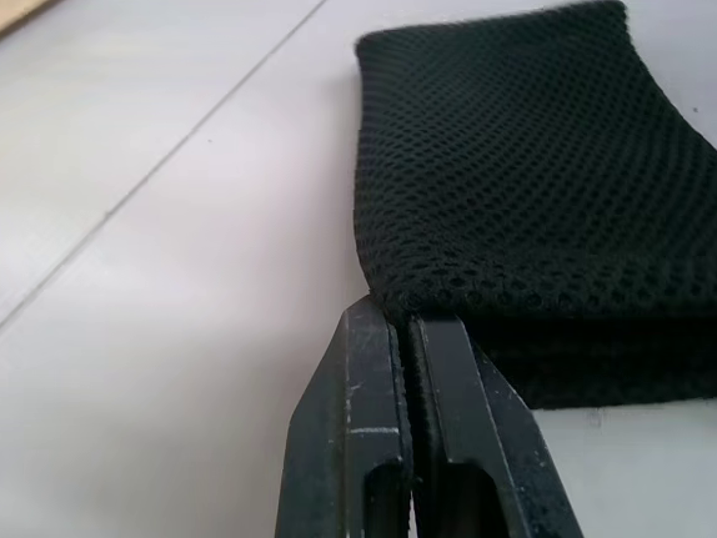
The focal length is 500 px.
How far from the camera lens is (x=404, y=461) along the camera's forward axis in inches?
2.28

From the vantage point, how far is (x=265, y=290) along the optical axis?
5.02 inches

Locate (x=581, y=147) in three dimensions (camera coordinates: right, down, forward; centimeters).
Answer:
(6.1, -3.3, 13.6)

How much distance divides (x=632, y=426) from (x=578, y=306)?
0.088ft

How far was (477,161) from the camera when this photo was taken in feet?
0.43

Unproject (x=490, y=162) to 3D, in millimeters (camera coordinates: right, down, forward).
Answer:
(35, -28, 131)

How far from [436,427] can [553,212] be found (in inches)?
2.88

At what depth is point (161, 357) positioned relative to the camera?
11.9cm

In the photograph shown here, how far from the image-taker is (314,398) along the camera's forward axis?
0.215 ft

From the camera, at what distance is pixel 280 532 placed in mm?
53

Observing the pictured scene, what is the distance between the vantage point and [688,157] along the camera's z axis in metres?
0.13

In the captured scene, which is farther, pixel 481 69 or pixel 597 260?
pixel 481 69

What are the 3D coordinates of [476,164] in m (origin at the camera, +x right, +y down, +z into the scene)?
(0.031, -0.027, 0.130)

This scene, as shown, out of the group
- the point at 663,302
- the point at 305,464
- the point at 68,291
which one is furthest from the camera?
the point at 68,291

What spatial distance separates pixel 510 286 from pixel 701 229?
0.174 ft

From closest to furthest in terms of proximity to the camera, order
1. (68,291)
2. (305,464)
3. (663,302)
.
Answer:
(305,464)
(663,302)
(68,291)

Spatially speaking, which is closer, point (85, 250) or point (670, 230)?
point (670, 230)

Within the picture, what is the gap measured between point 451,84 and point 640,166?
0.06m

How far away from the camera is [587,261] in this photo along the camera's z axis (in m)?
0.10

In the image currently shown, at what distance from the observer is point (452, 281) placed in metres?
0.09

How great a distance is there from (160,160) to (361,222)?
0.10m

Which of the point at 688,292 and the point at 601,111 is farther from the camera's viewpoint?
the point at 601,111

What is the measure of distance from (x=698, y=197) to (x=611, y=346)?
0.165 feet
